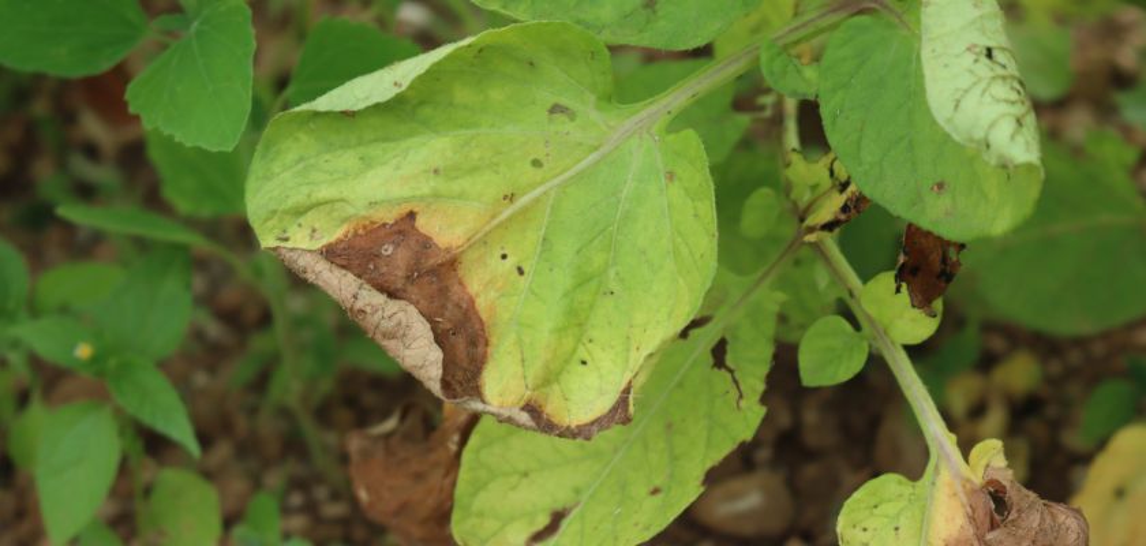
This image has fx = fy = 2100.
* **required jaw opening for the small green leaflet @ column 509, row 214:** 0.05 m
